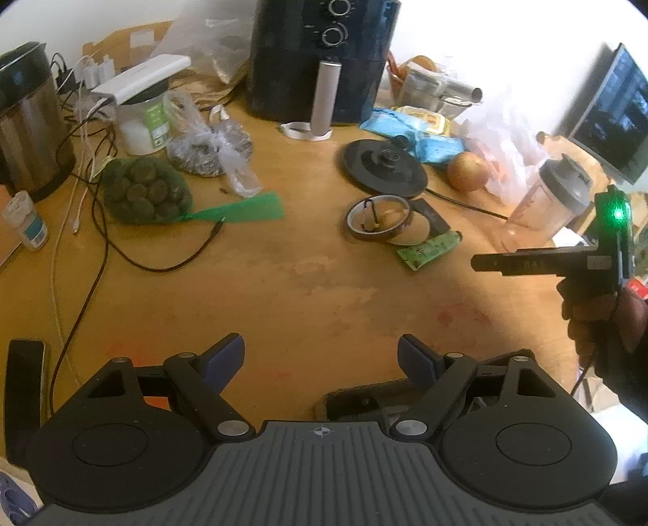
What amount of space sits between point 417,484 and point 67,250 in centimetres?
41.0

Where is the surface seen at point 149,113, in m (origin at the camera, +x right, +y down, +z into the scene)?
(-0.244, -0.217, 0.333)

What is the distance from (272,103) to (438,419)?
0.511m

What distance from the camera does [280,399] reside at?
0.794 ft

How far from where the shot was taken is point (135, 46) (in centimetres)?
48.6

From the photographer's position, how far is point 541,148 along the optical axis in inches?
17.18

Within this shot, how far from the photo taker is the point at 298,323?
0.286m

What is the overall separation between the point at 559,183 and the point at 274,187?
37.2 cm

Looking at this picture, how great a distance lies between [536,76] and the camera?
2.117 ft

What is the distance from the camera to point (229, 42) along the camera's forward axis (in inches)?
16.98

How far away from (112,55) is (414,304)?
871 millimetres

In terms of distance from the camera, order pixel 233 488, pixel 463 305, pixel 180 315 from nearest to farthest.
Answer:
1. pixel 233 488
2. pixel 180 315
3. pixel 463 305

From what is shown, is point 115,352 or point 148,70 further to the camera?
point 148,70

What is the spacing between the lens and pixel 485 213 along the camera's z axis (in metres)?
0.426

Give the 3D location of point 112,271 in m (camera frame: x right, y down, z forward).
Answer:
(-0.232, 0.007, 0.274)

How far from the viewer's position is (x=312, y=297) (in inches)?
12.01

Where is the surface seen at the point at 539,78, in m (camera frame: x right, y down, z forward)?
(0.739, -0.632, 0.648)

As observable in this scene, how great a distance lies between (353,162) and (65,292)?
1.398 ft

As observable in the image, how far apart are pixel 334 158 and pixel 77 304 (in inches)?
16.02

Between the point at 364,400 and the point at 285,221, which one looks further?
the point at 285,221

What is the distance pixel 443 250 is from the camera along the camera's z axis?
35.6 cm

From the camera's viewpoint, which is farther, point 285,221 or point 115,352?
point 285,221

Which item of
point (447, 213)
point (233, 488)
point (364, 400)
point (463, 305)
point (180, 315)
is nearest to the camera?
point (233, 488)
